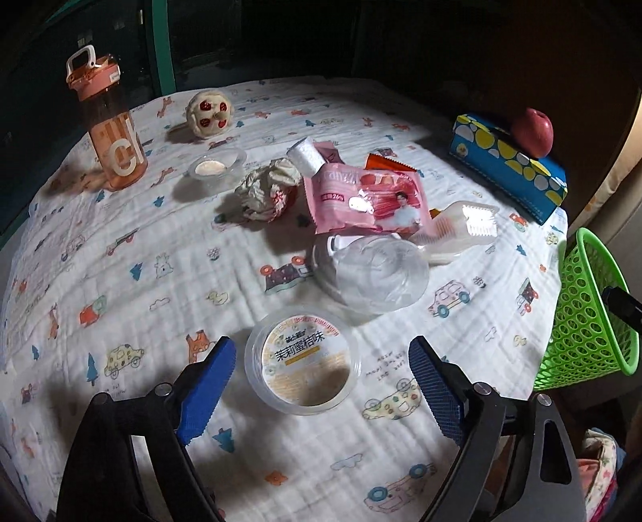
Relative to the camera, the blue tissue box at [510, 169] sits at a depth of 28.5 cm.
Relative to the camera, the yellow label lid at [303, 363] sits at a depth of 14.3 cm.
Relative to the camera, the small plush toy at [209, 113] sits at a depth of 29.9 cm.
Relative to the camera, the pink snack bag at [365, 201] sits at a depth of 22.2 cm.
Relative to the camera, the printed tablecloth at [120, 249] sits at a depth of 21.1 cm.
